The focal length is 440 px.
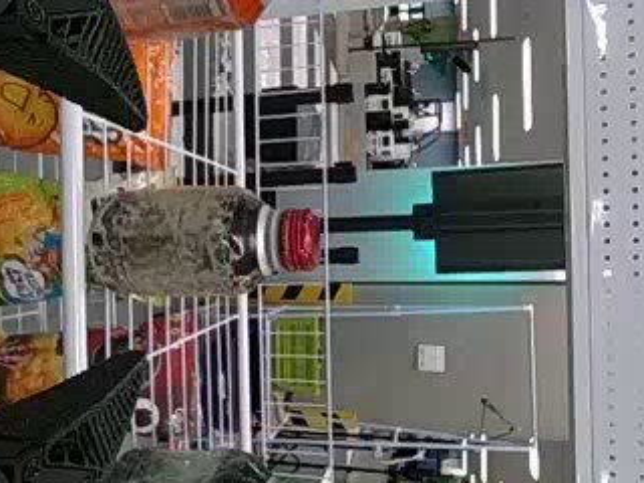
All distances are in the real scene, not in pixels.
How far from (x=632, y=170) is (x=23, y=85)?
0.604m

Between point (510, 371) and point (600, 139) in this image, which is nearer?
point (600, 139)

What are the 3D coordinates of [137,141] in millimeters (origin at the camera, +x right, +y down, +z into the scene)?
(-206, -112, 486)

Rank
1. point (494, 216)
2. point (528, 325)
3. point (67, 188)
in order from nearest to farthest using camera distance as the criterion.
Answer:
1. point (67, 188)
2. point (494, 216)
3. point (528, 325)

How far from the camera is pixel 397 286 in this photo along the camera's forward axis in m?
2.064

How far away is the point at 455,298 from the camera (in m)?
2.011

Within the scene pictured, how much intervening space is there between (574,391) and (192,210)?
0.396m

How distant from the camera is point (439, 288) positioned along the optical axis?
6.639ft

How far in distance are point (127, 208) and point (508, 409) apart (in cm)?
205.0

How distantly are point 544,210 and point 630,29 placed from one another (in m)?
0.941

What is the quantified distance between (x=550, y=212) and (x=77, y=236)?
1.307 metres

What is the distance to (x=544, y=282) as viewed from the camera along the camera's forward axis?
6.267 feet

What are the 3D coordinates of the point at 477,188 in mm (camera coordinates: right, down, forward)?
(481, -165, 1344)

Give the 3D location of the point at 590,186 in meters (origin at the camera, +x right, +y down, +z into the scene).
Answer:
(0.257, -0.053, 0.415)

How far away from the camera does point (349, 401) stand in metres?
2.097

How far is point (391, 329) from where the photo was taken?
2038mm

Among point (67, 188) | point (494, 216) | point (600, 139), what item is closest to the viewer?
point (67, 188)

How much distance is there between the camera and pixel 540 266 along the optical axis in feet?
4.303

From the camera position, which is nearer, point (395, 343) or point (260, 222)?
point (260, 222)

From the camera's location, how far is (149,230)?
24.3 cm

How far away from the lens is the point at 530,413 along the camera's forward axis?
6.200ft

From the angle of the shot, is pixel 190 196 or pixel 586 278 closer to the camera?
pixel 190 196

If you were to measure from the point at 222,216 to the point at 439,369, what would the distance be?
193.2cm
